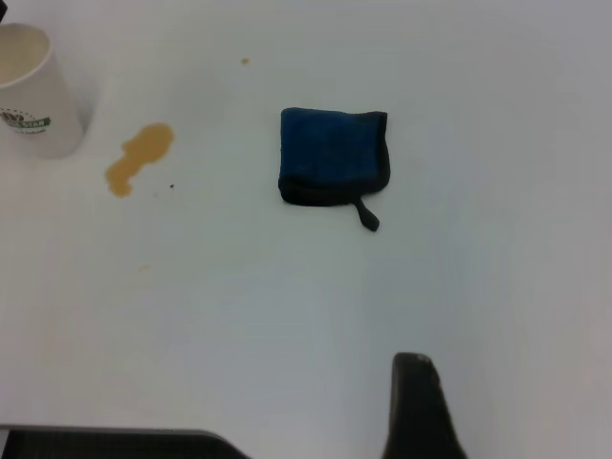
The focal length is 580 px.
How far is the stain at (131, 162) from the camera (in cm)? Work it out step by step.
Physical span ≈ 9.4 cm
Edges: (109, 187), (165, 124)
Apparent span = sqrt((165 - 109)^2 + (187 - 124)^2) = 84 px
Distance = focal length * physical span / apparent span = 580 * 9.4 / 84 = 64.9 cm
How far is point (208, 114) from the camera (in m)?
0.65
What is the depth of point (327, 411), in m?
0.47
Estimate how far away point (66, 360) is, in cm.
50.2
